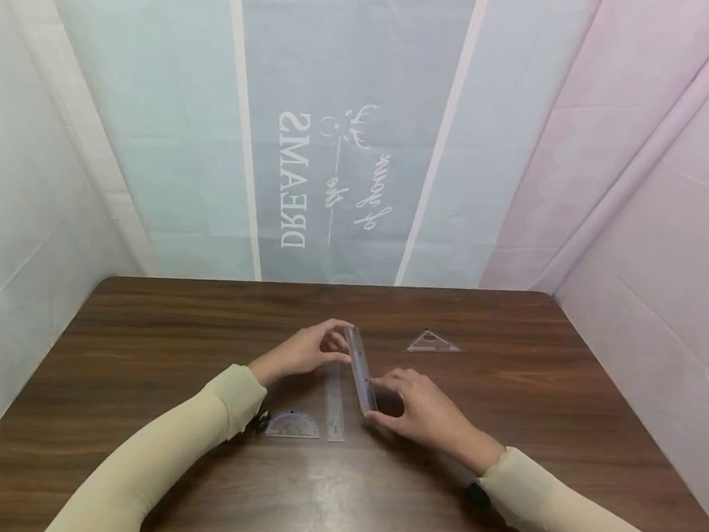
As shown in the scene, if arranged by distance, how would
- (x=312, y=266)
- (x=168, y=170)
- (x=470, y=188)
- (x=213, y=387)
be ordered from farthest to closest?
(x=312, y=266)
(x=470, y=188)
(x=168, y=170)
(x=213, y=387)

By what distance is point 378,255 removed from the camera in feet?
2.508

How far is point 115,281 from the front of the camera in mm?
761

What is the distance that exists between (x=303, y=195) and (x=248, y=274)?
0.247 meters

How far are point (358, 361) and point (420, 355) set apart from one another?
0.136m

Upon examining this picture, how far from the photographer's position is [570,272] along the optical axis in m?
0.833

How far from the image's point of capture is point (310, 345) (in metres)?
0.555

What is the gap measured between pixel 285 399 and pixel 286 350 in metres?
0.124

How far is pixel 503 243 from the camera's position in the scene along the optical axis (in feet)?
2.528

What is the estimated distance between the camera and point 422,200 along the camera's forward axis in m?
0.683

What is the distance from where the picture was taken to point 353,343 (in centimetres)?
62.7

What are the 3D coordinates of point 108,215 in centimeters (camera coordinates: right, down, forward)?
(-45.6, -10.3, 62.7)

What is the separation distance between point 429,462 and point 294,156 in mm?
552

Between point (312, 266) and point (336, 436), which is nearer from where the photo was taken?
point (336, 436)

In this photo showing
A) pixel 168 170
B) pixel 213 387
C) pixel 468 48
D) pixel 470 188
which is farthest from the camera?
pixel 470 188

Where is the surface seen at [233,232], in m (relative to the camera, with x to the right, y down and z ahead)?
(-0.235, -0.073, 0.687)

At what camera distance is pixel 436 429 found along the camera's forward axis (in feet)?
1.576

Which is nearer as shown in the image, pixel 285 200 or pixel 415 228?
pixel 285 200

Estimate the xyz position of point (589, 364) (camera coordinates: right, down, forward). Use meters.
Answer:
(0.416, 0.196, 0.721)

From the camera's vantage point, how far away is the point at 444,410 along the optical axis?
19.58 inches

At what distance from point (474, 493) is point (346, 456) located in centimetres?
17.6

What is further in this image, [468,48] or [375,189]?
[375,189]

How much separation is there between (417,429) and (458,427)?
0.050m
